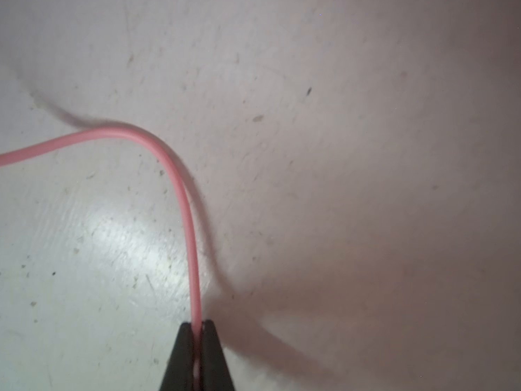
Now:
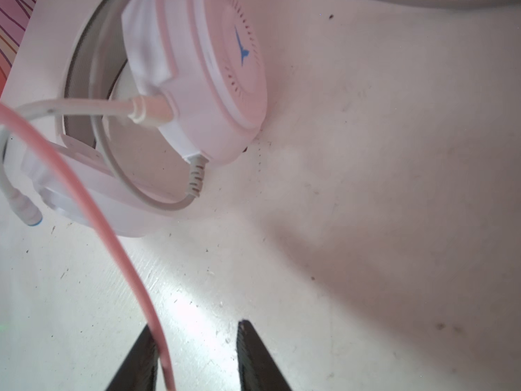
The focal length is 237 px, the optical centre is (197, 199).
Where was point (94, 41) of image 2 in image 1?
out of view
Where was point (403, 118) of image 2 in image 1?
out of view
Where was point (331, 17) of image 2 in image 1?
out of view
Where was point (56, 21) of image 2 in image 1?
out of view
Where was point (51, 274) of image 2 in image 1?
out of view
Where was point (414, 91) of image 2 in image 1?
out of view
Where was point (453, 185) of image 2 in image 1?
out of view
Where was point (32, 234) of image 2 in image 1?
out of view
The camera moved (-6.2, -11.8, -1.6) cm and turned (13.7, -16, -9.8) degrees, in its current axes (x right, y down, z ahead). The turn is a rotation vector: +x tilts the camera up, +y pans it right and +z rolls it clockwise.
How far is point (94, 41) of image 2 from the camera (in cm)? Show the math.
In image 1: out of view, so can't triangulate
Depth by eye ≈ 22.6 cm
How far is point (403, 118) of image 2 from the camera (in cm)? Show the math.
In image 1: out of view, so can't triangulate
Depth by eye ≈ 12.3 cm
